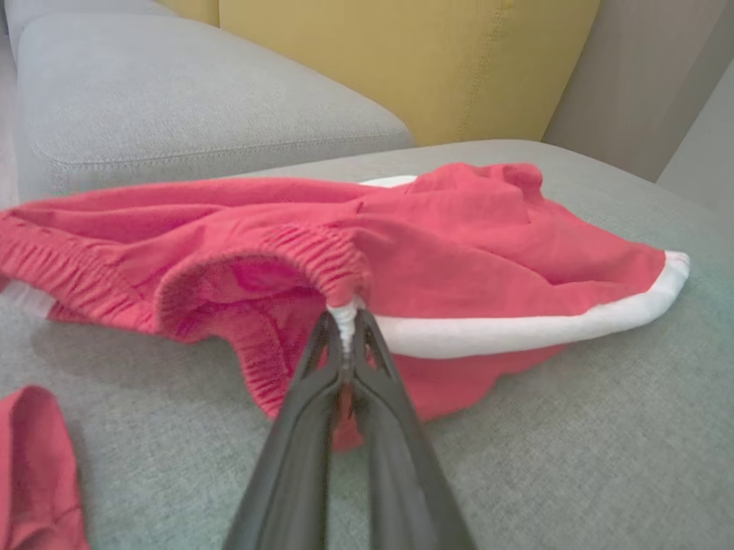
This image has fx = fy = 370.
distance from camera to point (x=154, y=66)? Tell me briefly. Approximately 22.6 inches.
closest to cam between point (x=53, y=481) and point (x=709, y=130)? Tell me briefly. That would be point (x=53, y=481).
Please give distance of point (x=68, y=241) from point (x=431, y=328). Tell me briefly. 5.6 inches or so.
